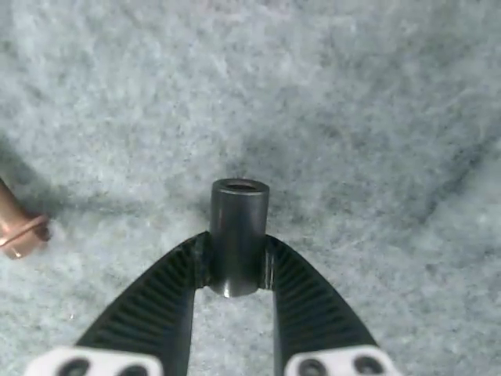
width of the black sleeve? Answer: 0.7 inches.
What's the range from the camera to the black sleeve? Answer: 4.2 inches.
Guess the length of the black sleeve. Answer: 1.5 inches.
